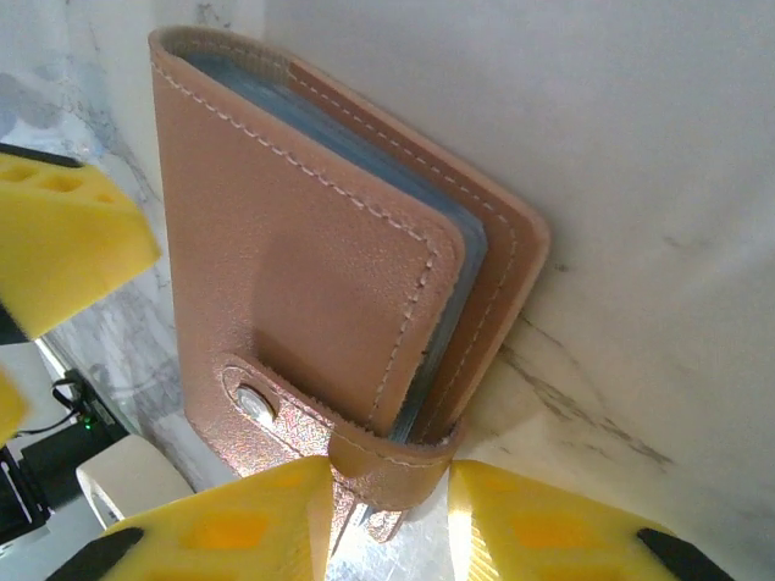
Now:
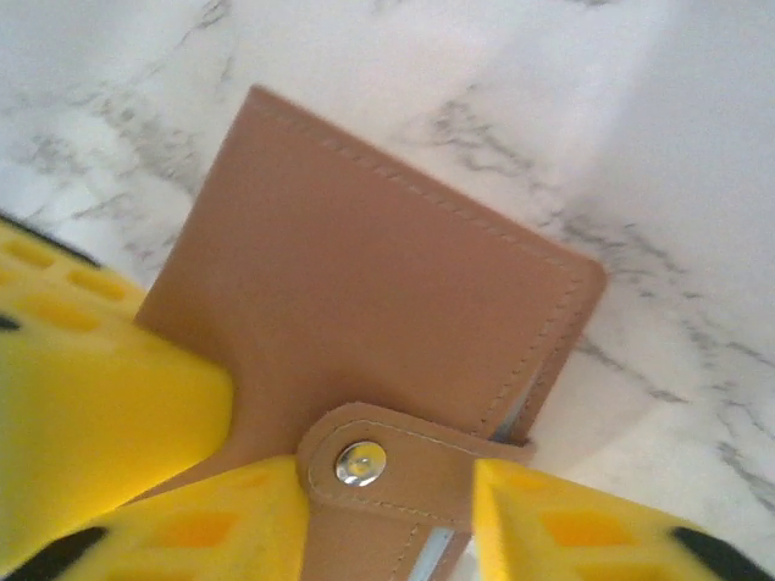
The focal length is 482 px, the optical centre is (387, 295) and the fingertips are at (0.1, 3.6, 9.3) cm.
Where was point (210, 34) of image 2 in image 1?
[73, 10]
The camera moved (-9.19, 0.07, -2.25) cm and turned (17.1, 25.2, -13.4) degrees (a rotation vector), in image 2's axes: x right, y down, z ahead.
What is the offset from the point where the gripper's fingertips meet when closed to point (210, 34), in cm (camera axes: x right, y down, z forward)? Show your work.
Match in image 1: (73, 10)
Lens distortion: small
Without the rotation = (73, 10) rotated by (-17.1, -25.2, 13.4) degrees = (-166, -4)
Disparity in x = -166 − 210 = -376 px
Pixels from centre = -166 − 387 = -553 px
Depth = (focal length × move right − pixels from centre × move ahead) ÷ disparity = (482 × (-9.19) − (-553) × (-2.25)) ÷ (-376) = (-4429.58 − 1244.25) ÷ (-376) = -5673.83 ÷ (-376) = 15.1 cm
Right of the camera = (x − centre x) × depth ÷ focal length = (210 − 387) × 15.1 ÷ 482 = -5.5 cm
Down from the camera = (y − centre y) × depth ÷ focal length = (34 − 295) × 15.1 ÷ 482 = -8.2 cm
Offset = (right, down, depth) − fingertips = (-5.5, -8.2, 15.1) − (0.1, 3.6, 9.3) = (-5.6, -11.8, 5.8) cm
Between the fingers? no
